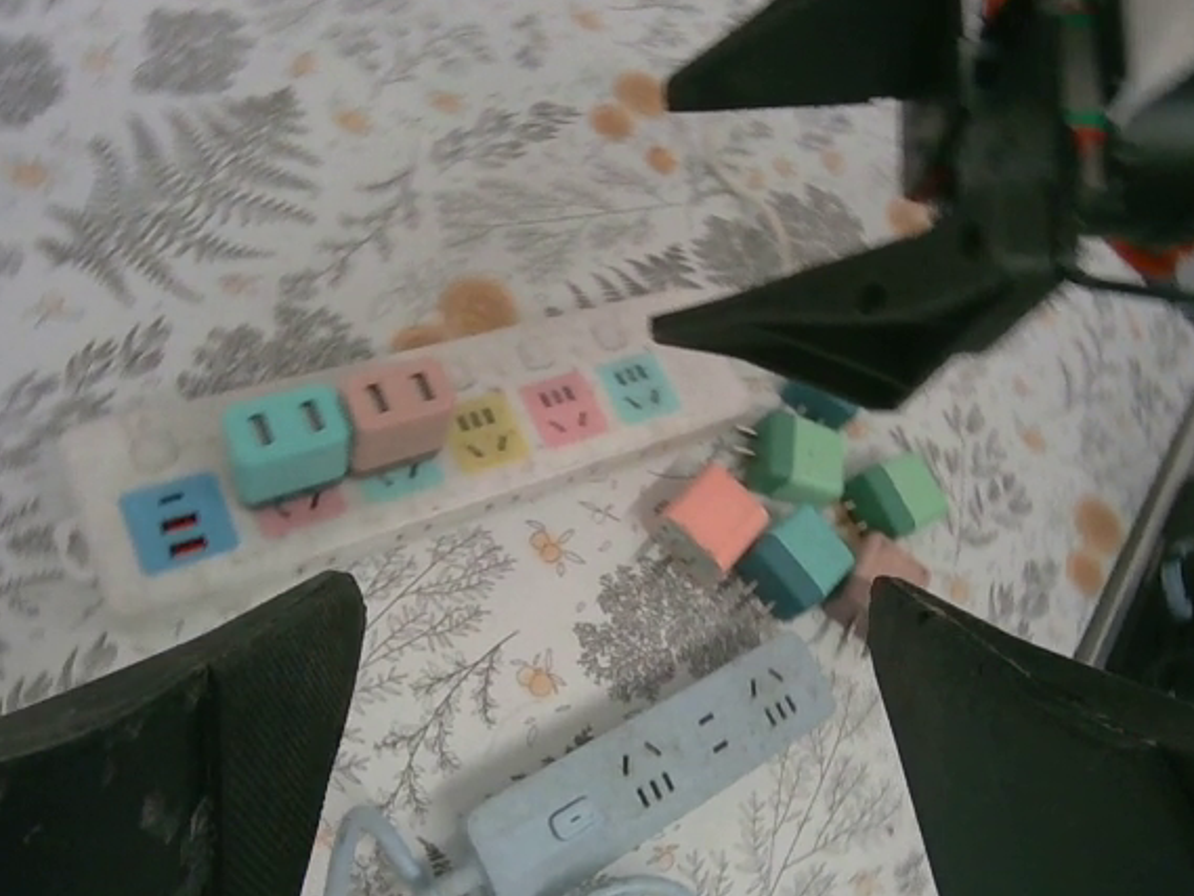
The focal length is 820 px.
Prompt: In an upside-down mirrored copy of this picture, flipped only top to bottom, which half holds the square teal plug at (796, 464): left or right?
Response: right

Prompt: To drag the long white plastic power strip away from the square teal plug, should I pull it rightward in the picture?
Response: no

